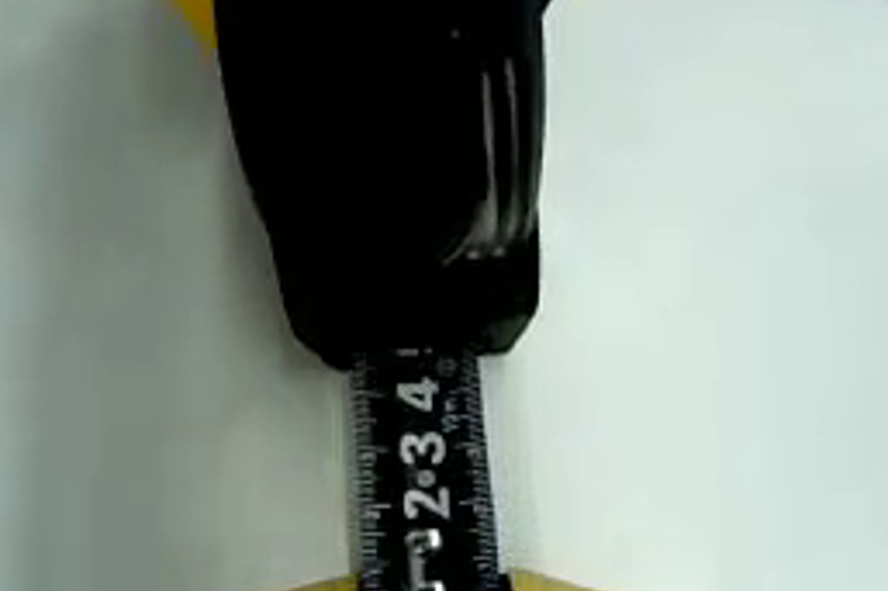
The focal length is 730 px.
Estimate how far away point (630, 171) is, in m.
0.16
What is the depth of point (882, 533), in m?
0.12
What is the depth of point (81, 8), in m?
0.19
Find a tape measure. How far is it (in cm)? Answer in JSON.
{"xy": [402, 77], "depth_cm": 8.9}
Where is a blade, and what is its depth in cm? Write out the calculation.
Location: (426, 485)
Opposite edges: (356, 497), (490, 486)
Apparent span = √((490 - 356)² + (497 - 486)²) = 134 px
True span ≈ 2.3 cm
Distance = focal length · true span / apparent span = 730 · 2.3 / 134 = 12.5 cm
